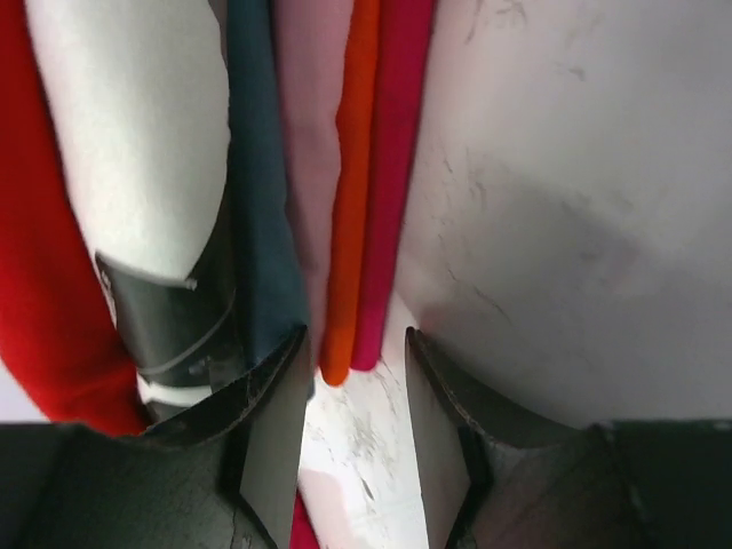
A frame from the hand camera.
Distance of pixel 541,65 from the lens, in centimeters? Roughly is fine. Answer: 9 centimeters
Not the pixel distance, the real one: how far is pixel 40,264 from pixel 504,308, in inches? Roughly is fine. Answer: 4 inches
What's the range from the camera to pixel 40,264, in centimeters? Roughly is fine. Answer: 10 centimeters
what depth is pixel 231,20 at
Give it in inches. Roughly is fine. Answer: 4 inches
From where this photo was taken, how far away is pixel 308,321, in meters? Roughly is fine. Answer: 0.14 meters
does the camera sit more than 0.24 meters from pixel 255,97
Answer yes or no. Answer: no
